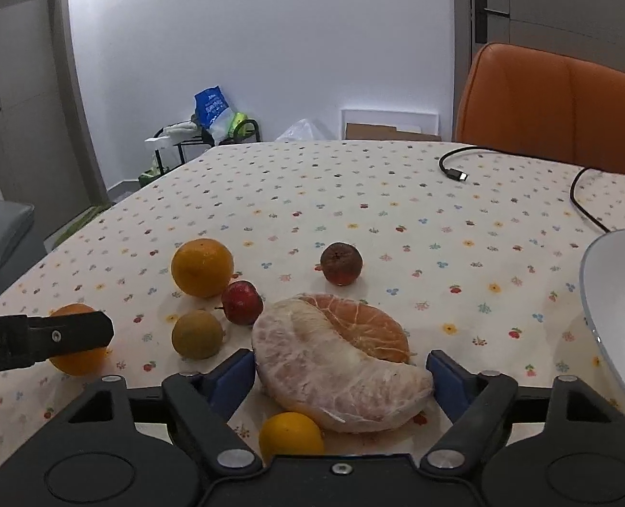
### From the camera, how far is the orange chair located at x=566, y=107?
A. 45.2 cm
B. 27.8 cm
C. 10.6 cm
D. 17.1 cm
A

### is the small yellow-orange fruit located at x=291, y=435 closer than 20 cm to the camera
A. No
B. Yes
B

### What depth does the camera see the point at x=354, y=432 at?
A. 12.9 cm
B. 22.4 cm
A

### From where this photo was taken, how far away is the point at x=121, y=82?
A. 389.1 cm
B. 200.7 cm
B

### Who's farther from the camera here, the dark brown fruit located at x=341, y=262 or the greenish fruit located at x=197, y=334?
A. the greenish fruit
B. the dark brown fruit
B

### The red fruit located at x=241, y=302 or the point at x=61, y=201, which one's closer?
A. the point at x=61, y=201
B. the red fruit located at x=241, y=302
B

